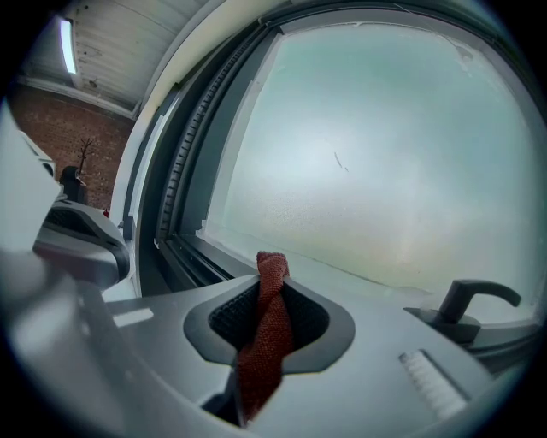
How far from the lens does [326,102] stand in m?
0.15

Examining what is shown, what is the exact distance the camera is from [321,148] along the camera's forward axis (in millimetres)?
153

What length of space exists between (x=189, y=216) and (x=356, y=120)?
0.31 meters

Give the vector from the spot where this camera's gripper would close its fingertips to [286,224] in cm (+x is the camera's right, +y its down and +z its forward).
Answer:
(2.5, -4.0, 6.0)

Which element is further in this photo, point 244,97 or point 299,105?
point 244,97

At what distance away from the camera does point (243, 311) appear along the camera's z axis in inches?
2.88

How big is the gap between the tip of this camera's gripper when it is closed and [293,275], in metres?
0.06

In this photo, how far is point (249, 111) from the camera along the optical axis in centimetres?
23.2

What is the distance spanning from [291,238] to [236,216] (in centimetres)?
10.3

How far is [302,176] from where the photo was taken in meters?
0.16

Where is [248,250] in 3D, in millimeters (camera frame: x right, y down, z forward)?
(-38, 55, 193)

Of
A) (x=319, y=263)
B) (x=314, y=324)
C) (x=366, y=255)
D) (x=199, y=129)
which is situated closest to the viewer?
(x=314, y=324)

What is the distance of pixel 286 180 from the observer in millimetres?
174

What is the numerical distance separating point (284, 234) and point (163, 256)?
0.19 meters

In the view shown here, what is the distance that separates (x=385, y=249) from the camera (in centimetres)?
10.7

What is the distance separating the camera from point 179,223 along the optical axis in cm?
20.7

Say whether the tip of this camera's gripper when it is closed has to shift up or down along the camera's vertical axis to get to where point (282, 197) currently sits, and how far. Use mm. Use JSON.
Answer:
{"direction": "up", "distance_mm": 77}

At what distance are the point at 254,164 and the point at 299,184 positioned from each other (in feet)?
0.29

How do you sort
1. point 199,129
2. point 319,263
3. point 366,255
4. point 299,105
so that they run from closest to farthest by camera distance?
point 366,255, point 319,263, point 299,105, point 199,129

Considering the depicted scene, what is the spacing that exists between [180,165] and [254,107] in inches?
7.55

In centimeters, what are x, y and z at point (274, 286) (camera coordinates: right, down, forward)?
(0.1, 5.4, 9.0)

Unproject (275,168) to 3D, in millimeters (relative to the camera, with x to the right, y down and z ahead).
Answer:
(4, -69, 185)

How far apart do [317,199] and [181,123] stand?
28.7 cm

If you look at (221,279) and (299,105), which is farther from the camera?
(299,105)

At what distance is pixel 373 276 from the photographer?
10.9 cm

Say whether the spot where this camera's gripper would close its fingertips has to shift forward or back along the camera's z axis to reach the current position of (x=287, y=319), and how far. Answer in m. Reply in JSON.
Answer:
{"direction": "back", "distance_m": 0.027}

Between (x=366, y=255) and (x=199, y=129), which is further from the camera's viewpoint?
(x=199, y=129)
